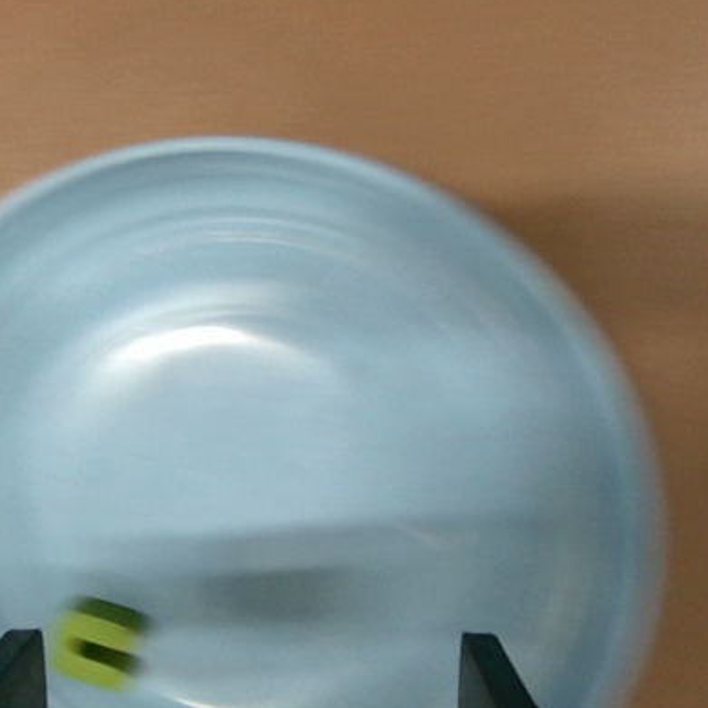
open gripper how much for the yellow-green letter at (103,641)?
About 24 millimetres

